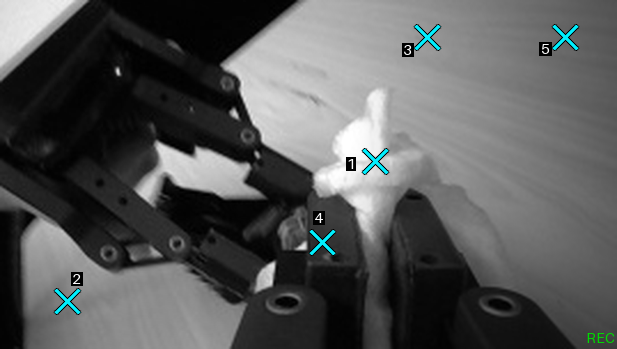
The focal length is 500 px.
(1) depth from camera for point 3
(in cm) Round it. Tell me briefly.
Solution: About 35 cm.
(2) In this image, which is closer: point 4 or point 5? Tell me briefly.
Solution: Closer: point 4
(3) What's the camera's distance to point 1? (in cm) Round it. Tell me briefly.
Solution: Depth: 10 cm.
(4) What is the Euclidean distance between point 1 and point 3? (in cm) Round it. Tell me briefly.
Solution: 28 cm
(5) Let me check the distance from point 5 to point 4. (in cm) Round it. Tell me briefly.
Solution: I get 25 cm.
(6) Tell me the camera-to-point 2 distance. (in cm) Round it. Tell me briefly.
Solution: I'd estimate 35 cm.
